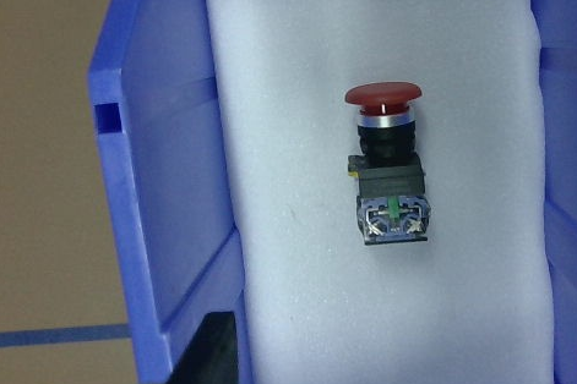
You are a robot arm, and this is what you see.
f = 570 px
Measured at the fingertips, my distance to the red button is 0.126 m.
